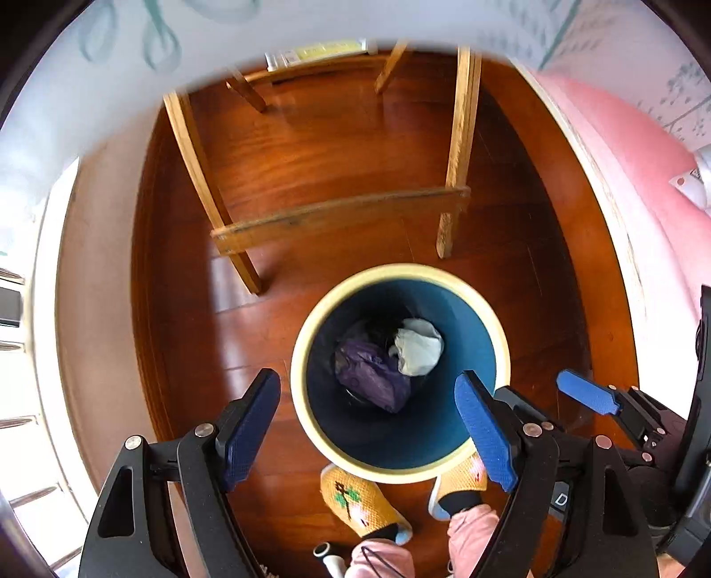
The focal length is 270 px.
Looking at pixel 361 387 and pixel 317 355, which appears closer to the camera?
pixel 317 355

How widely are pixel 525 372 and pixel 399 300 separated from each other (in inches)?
14.68

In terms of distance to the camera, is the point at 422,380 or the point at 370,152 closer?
the point at 422,380

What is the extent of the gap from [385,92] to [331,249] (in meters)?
0.502

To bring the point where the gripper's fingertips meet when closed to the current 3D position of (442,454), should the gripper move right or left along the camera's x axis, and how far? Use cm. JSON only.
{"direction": "right", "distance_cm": 8.7}

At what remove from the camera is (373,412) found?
0.449 meters

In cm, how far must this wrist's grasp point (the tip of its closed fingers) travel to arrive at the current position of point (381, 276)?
16.3

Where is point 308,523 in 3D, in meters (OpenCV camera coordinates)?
(-0.133, 0.488, 0.460)

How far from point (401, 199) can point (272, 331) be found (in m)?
0.338

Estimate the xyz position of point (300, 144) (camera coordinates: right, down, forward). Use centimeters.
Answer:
(-16.0, -38.3, 55.5)

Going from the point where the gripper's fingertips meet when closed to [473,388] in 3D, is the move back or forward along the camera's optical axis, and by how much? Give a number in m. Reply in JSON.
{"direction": "back", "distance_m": 0.033}

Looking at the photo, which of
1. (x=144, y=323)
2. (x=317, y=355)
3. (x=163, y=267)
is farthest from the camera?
(x=163, y=267)

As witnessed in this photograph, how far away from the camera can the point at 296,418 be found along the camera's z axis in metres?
0.496

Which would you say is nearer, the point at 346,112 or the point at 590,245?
the point at 590,245

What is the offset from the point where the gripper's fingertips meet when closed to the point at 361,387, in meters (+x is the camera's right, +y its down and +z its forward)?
(-0.009, 0.101, 0.313)

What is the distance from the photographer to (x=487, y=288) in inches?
21.12

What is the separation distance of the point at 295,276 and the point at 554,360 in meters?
0.612

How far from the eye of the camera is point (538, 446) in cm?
6.4

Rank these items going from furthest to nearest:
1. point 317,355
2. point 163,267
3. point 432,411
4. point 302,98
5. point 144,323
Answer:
point 302,98 → point 163,267 → point 144,323 → point 432,411 → point 317,355

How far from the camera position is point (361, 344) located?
453 mm

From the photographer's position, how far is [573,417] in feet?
1.688

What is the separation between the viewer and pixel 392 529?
38.8cm

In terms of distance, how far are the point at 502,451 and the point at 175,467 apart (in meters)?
0.102

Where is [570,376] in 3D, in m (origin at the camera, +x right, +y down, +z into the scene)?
(0.157, 0.055, 0.163)

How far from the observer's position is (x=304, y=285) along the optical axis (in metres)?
0.522

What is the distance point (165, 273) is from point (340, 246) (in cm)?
41.4

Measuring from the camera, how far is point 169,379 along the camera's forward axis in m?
0.474
